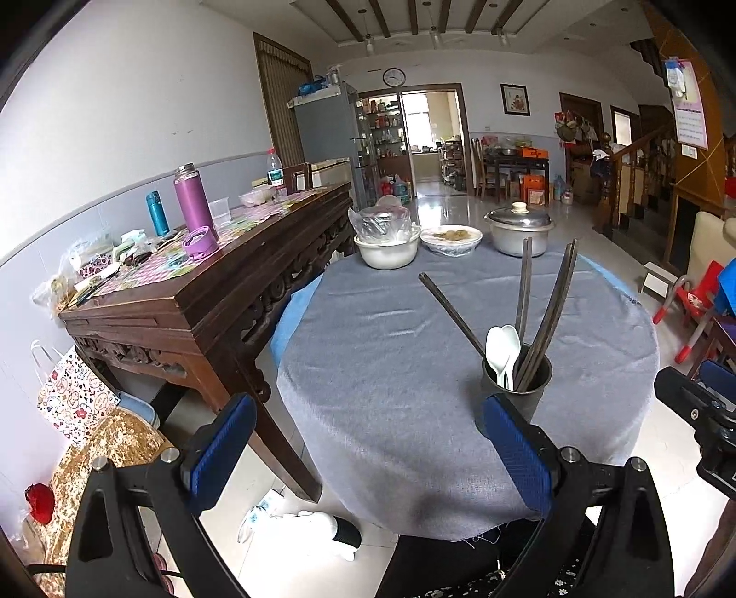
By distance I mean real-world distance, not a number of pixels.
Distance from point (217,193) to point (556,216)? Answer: 3.85 meters.
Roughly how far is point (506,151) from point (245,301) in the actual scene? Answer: 4.30 meters.
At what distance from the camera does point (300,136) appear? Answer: 2.69 meters.
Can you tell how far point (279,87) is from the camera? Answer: 2.21 meters.
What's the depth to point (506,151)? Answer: 3.27 meters.
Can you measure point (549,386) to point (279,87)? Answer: 3.41 meters.
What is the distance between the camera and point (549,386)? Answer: 0.34 meters.
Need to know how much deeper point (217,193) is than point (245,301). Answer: 1.11 meters.
